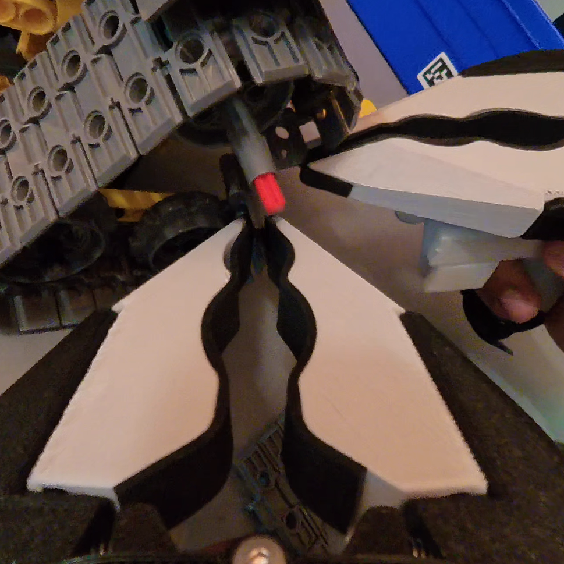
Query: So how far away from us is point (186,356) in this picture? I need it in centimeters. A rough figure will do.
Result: The camera is 8 cm from point (186,356).
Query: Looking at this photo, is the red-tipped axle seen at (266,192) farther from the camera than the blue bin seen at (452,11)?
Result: No
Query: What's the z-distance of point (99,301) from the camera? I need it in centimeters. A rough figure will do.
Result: 15 cm or so.
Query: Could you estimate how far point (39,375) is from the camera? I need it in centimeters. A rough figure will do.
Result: Somewhere near 8 cm.
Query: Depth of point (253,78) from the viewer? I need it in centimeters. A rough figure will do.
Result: Estimated at 9 cm.
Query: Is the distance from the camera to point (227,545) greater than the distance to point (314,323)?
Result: Yes
